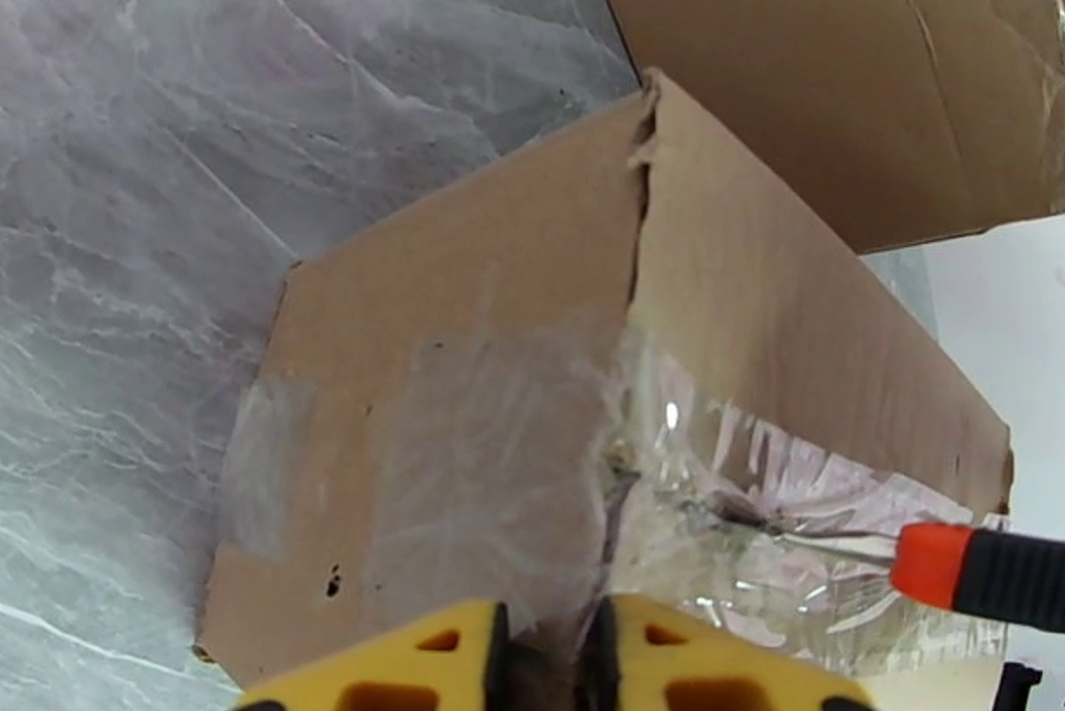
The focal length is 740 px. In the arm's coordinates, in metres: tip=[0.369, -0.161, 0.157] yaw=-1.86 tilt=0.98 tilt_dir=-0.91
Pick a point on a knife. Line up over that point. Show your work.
Knife: pixel (1012, 573)
Spot straight below the gripper: (421, 580)
Offset right in the picture ≈ 0.042 m
Offset up in the picture ≈ 0.002 m
Picture right, in the arm's axes = (cos(yaw), sin(yaw)) = (cos(-1.86), sin(-1.86)) = (-0.285, -0.958)
Picture up, in the arm's axes = (-sin(yaw), cos(yaw)) = (0.958, -0.285)
Move = offset right * picture right + offset up * picture up = 0.042 * (-0.285, -0.958) + 0.002 * (0.958, -0.285) = (-0.010, -0.041) m
New position = tip + move = (0.369, -0.161) + (-0.010, -0.041) = (0.359, -0.202) m
Length of the move = sqrt((-0.010)^2 + (-0.041)^2) = 0.042 m
Lined up already (within 0.02 m)? 0.042 >= 0.02, so no
